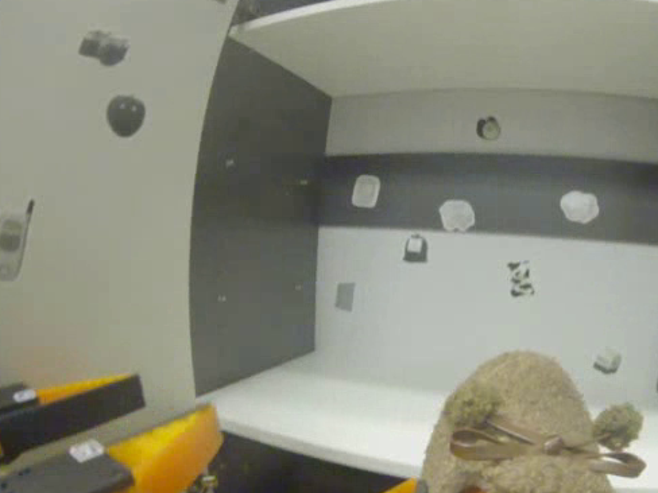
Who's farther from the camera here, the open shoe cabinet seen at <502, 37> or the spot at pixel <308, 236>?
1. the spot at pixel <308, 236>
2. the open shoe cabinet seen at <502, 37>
1
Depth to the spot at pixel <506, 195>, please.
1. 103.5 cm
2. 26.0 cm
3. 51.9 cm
3
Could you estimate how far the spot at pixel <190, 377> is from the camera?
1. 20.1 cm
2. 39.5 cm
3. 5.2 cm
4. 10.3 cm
2
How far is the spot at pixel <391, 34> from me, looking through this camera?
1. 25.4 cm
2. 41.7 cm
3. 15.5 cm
2
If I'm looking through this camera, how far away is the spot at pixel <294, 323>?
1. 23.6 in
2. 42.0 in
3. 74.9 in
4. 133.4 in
1
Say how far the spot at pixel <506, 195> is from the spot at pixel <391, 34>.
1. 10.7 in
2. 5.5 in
1
